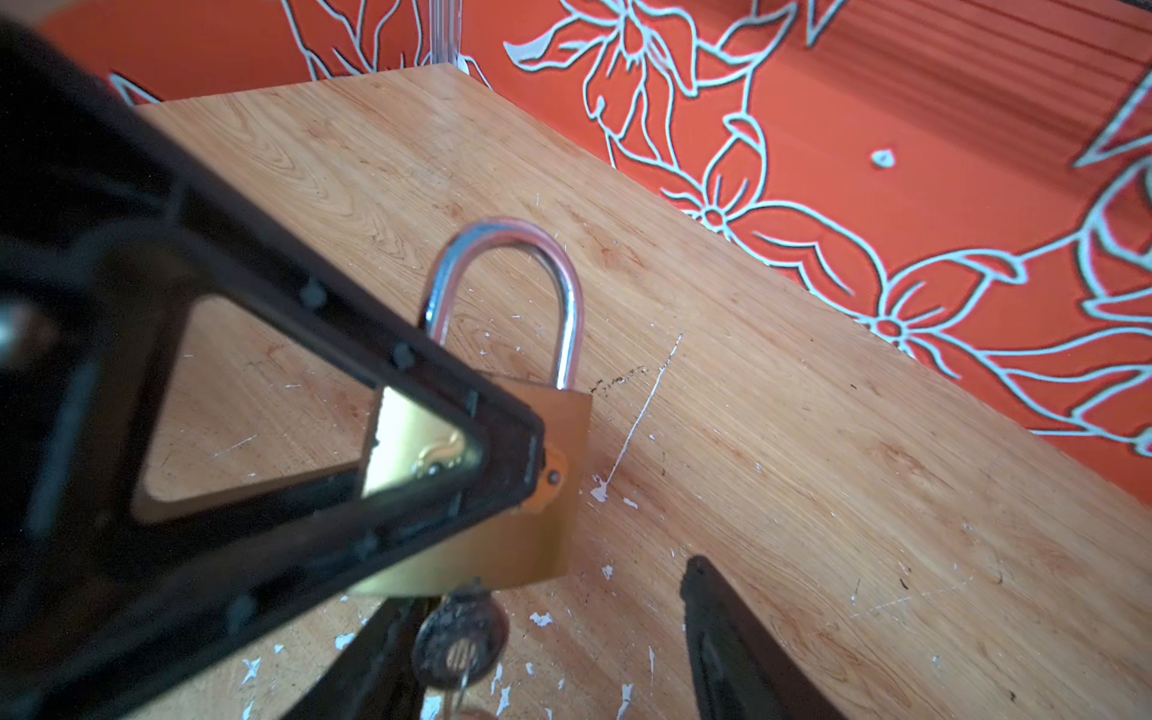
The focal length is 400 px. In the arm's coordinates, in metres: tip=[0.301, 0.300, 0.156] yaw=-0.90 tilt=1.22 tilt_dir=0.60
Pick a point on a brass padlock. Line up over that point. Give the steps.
Brass padlock: at (536, 498)
Going straight down, the gripper lands at: (557, 577)
Gap right in the picture ≈ -0.009 m
Gap up in the picture ≈ 0.008 m
Picture right, in the arm's axes = (cos(yaw), sin(yaw)) = (cos(-0.90), sin(-0.90)) = (0.622, -0.783)
Picture up, in the arm's axes = (-sin(yaw), cos(yaw)) = (0.783, 0.622)
Move = gap right × picture right + gap up × picture up = -0.009 × (0.622, -0.783) + 0.008 × (0.783, 0.622) = (0.001, 0.012) m
New position = tip + move = (0.301, 0.300) + (0.001, 0.012) = (0.302, 0.312) m
Distance to move = √(0.001² + 0.012²) = 0.012 m
Lined up before moving (within 0.02 m)? 0.012 < 0.02, so yes
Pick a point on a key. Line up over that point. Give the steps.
Key: at (459, 642)
Going straight down, the gripper lands at: (557, 577)
Gap right in the picture ≈ -0.021 m
Gap up in the picture ≈ -0.013 m
Picture right, in the arm's axes = (cos(yaw), sin(yaw)) = (cos(-0.90), sin(-0.90)) = (0.622, -0.783)
Picture up, in the arm's axes = (-sin(yaw), cos(yaw)) = (0.783, 0.622)
Move = gap right × picture right + gap up × picture up = -0.021 × (0.622, -0.783) + (-0.013) × (0.783, 0.622) = (-0.023, 0.008) m
New position = tip + move = (0.301, 0.300) + (-0.023, 0.008) = (0.278, 0.308) m
Distance to move = √((-0.023)² + 0.008²) = 0.024 m
Lined up before moving (within 0.02 m)? 0.024 ≥ 0.02, so no
